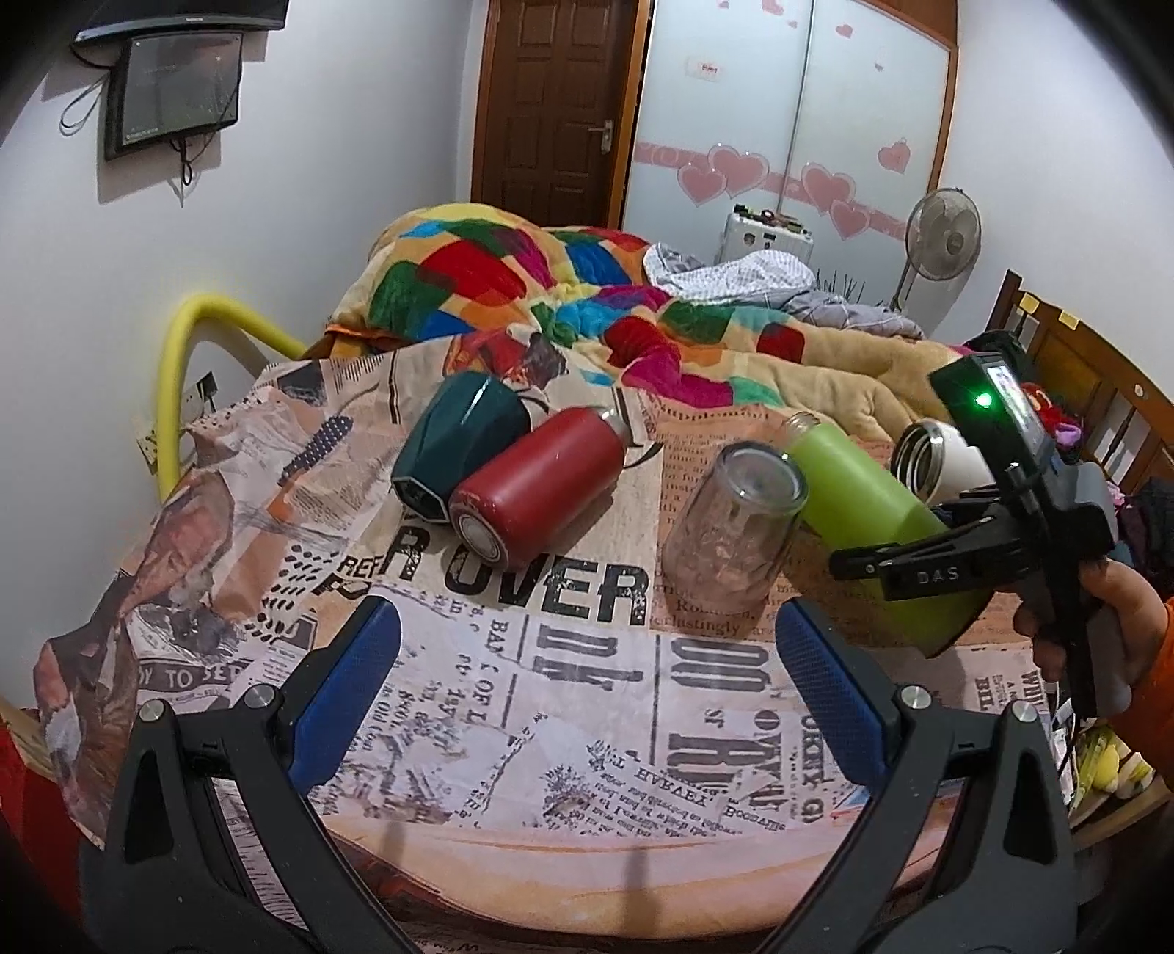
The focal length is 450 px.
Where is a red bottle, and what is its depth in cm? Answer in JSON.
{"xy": [536, 485], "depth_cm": 25.3}
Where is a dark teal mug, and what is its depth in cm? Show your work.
Pixel: (456, 441)
Edges: (399, 497), (508, 384)
Size in pixels = √((508 - 399)² + (497 - 384)²) = 157 px
Actual size ≈ 10.2 cm
Distance from the camera = focal length × actual size / size in pixels = 450 × 10.2 / 157 = 29.2 cm
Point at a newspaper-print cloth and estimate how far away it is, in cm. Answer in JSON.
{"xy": [588, 705], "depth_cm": 21.0}
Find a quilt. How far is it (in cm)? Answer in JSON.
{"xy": [558, 287], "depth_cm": 83.7}
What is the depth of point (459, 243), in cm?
67.5
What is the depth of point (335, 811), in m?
0.15
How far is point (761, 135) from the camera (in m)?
1.50
